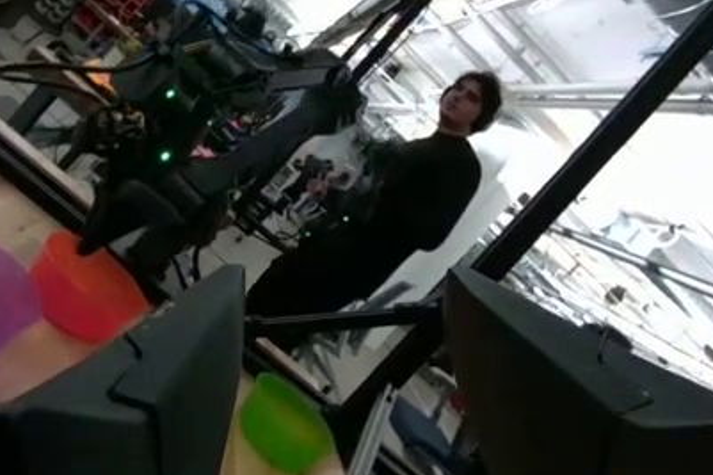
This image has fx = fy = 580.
To tow the orange bowl near (95, 305) closer to the centre of the photo, which side of it should the rope be tied to, right or left?
Right.
Would you need to subtract from the orange bowl near (95, 305)'s x-coordinate to reach the centre's x?
No.
